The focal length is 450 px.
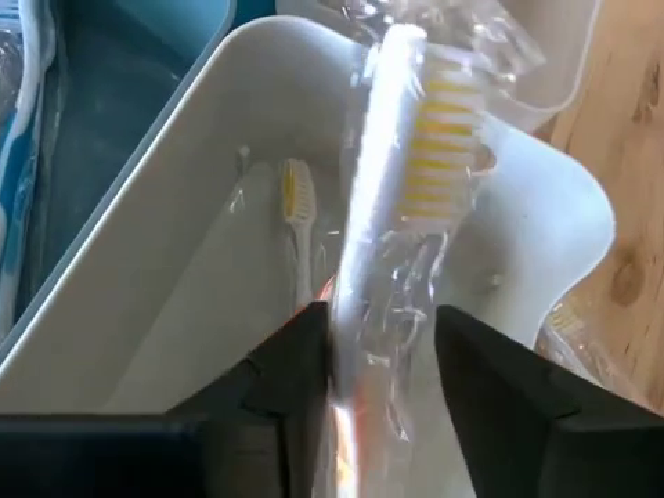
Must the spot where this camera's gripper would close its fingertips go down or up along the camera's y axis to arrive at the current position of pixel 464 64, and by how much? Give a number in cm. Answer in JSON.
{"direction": "up", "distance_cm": 5.9}

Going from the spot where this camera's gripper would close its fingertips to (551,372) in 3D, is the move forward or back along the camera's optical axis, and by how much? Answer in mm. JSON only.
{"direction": "back", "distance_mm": 40}

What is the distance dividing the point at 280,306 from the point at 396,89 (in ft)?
0.404

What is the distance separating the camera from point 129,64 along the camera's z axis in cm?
20.4

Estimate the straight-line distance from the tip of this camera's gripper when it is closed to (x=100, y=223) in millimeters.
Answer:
76

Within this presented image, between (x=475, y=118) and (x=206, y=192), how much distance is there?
108mm

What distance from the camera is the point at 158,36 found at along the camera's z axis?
0.626ft

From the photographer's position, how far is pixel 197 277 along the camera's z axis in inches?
7.49

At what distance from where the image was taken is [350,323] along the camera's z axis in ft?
0.308

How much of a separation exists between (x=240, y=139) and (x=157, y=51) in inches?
2.57

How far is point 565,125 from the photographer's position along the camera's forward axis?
248mm

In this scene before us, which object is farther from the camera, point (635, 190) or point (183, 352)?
point (635, 190)

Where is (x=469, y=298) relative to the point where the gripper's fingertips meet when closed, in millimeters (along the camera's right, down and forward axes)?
(49, 2, 89)

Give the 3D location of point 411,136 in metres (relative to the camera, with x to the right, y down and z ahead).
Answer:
(0.017, -0.024, 0.093)

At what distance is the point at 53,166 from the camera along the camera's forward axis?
0.186 meters

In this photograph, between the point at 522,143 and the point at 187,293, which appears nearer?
the point at 522,143

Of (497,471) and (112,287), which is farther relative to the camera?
(112,287)

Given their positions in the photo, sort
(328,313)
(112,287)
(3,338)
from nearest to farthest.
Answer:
(328,313), (112,287), (3,338)

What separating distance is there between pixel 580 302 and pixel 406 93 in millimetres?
179

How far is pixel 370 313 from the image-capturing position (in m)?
0.096

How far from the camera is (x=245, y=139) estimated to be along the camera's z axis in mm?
180

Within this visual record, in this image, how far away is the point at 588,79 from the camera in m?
0.259

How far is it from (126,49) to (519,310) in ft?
0.659

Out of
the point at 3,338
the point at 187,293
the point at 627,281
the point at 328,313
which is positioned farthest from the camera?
the point at 627,281

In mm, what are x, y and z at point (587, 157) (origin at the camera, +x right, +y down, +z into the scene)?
(142, -51, 245)

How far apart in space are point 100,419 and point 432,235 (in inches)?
3.12

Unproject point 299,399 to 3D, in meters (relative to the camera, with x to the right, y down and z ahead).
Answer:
(-0.005, 0.024, 0.070)
